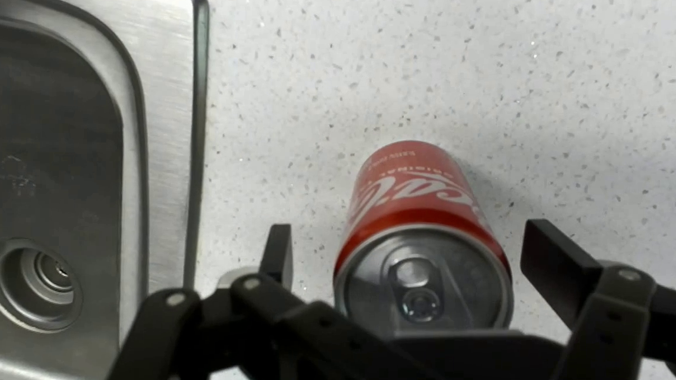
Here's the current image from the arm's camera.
distance from camera to the sink at (x=169, y=147)? [centimeters] No need to be exact.
23 cm
How far off is the spot at (x=357, y=59) from whoever took this picture? [centimeters] No need to be exact.
21 cm
How much distance separates the camera from the spot at (x=139, y=292)? [centimeters] No need to be exact.
27 cm
Is the spot at (x=470, y=317) nearer than 6 cm to the camera or not?
No
Please report the distance between the lens and the spot at (x=257, y=190). [centimeters] No need to be exact.
24 cm
Checking: how far is the spot at (x=308, y=142) from my camera right now? [centimeters] No need to be exact.
23 cm
Can you estimate how far the spot at (x=385, y=157) is from the sink at (x=169, y=147)? [centimeters] No need to be exact.
12 cm
Tell me how far into the scene the spot at (x=385, y=157) sits, measured from the camera. [centimeters] No need to be exact.
20 cm
